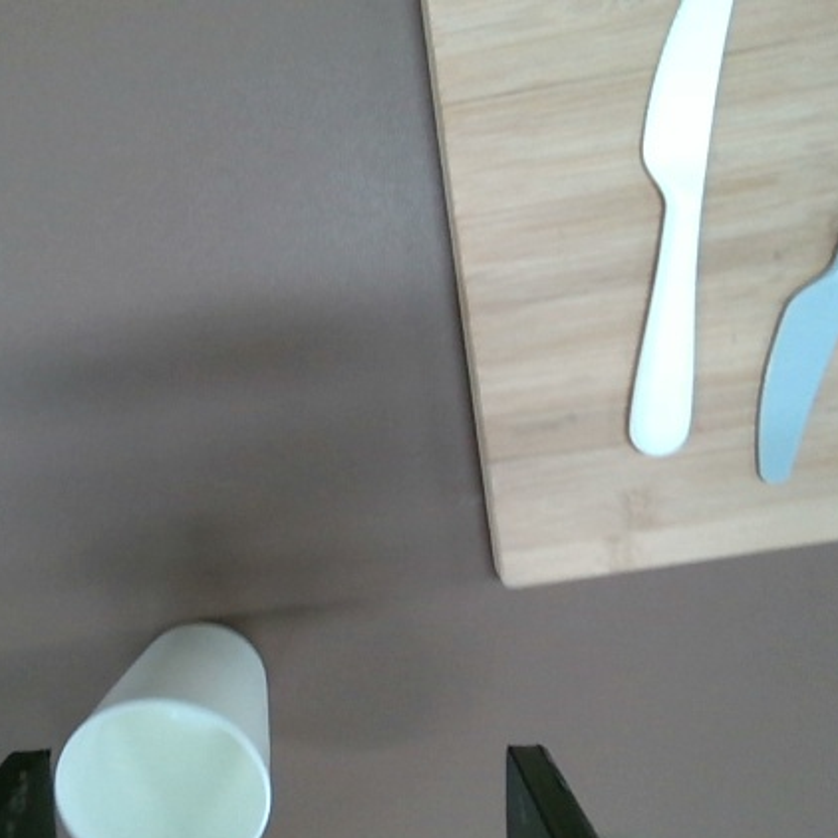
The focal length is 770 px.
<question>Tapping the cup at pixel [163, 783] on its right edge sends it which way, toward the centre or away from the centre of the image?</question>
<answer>away from the centre</answer>
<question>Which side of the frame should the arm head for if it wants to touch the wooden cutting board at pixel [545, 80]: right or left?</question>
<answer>right</answer>
